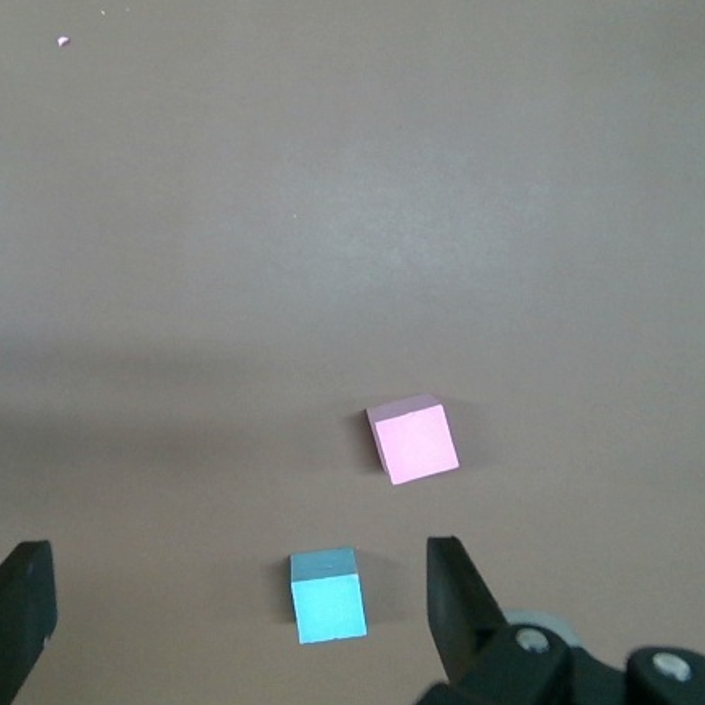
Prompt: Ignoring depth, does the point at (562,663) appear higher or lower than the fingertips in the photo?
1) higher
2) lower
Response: 2

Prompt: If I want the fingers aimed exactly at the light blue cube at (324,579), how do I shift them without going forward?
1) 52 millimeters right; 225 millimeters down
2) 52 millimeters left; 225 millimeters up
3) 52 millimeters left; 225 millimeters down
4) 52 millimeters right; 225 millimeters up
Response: 1

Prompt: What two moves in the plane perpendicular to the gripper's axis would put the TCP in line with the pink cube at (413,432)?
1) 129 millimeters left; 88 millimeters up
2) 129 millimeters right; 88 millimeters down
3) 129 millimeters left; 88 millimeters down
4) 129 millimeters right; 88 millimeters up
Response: 2

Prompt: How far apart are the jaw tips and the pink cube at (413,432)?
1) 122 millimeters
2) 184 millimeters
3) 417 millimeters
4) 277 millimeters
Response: 3

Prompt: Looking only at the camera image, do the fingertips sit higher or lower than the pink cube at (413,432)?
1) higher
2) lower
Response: 2

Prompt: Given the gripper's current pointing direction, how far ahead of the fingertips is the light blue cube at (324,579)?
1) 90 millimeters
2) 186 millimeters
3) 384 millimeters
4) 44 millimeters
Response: 3

